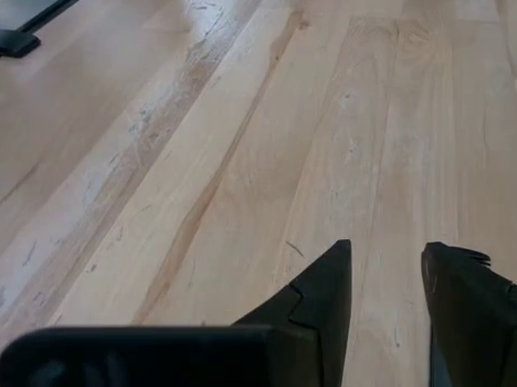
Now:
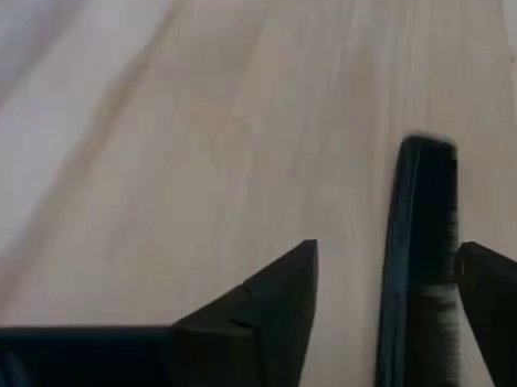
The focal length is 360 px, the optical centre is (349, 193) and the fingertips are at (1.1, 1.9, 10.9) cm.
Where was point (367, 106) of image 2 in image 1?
[403, 217]
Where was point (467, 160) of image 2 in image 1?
[500, 268]
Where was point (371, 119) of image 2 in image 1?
[408, 230]
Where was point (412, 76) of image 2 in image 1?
[443, 187]
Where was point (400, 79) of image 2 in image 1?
[432, 190]
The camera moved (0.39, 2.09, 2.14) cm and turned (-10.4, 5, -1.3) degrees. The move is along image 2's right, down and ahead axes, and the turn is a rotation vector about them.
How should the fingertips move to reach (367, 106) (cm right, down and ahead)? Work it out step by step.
Match in image 1: (403, 217)
Lens distortion: small
With the camera's turn undone = (403, 217) rotated by (10.4, -5, 1.3) degrees = (371, 152)
Shift in y = 152 - 106 = 46 px
Pixels from centre = 152 - 193 = -41 px
Depth = (focal length * move down - pixels from centre * move ahead) / shift = (360 * 2.09 - (-41) * 2.14) / 46 = (752.4 - (-87.74)) / 46 = 840.14 / 46 = 18.3 cm
Right of the camera = (x - centre x) * depth / focal length = (367 - 349) * 18.3 / 360 = 0.9 cm
Down from the camera = (y - centre y) * depth / focal length = (106 - 193) * 18.3 / 360 = -4.4 cm
From the fingertips = (right, down, depth) - fingertips = (0.9, -4.4, 18.3) - (1.1, 1.9, 10.9) = (-0.2, -6.3, 7.4) cm
Is that point where the fingertips would close? no
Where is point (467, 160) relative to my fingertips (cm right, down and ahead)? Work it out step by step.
Match in image 1: (500, 268)
Lens distortion: small
With the camera's turn undone = (500, 268) rotated by (10.4, -5, 1.3) degrees = (461, 203)
Shift in y = 203 - 160 = 43 px
Pixels from centre = 203 - 193 = 10 px
Depth = (focal length * move down - pixels from centre * move ahead) / shift = (360 * 2.09 - 10 * 2.14) / 43 = (752.4 - 21.4) / 43 = 731 / 43 = 17.0 cm
Right of the camera = (x - centre x) * depth / focal length = (467 - 349) * 17.0 / 360 = 5.6 cm
Down from the camera = (y - centre y) * depth / focal length = (160 - 193) * 17.0 / 360 = -1.6 cm
From the fingertips = (right, down, depth) - fingertips = (5.6, -1.6, 17.0) - (1.1, 1.9, 10.9) = (4.5, -3.5, 6.1) cm
Is that point where the fingertips would close? no
